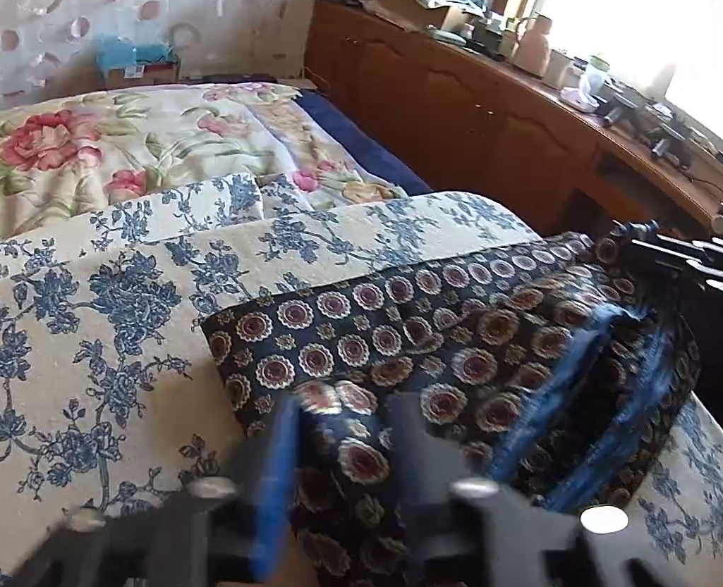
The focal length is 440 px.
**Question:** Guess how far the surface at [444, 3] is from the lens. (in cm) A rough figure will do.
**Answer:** ~133 cm

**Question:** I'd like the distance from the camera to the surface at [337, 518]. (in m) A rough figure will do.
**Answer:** ~0.13 m

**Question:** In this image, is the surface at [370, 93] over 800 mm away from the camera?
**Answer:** Yes

